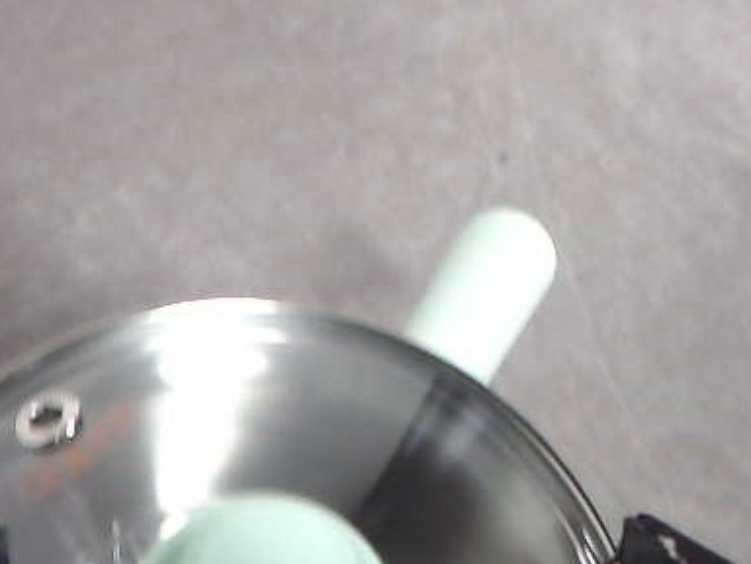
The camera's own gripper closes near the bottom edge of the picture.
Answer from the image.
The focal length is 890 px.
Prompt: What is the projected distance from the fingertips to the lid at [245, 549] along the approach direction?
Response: roughly 1.6 cm

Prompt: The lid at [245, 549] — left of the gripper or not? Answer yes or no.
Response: yes

